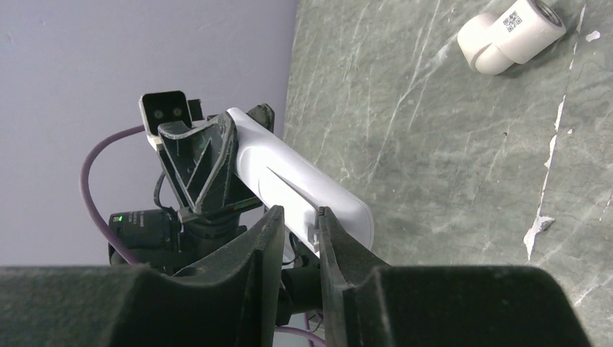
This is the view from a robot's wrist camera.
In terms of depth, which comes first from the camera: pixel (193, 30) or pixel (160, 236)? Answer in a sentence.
That would be pixel (160, 236).
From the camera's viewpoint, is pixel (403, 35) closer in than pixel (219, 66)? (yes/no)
yes
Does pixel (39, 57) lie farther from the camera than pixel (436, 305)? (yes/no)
yes
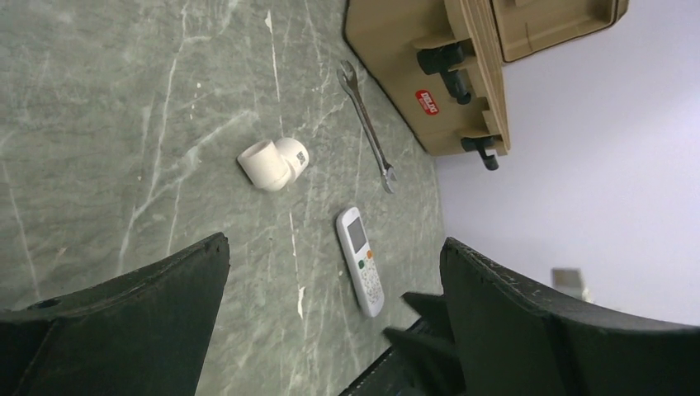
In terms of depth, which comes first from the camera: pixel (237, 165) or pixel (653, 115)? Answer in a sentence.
That would be pixel (237, 165).
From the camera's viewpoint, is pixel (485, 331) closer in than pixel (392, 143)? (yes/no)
yes
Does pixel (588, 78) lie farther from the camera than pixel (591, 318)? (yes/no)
yes
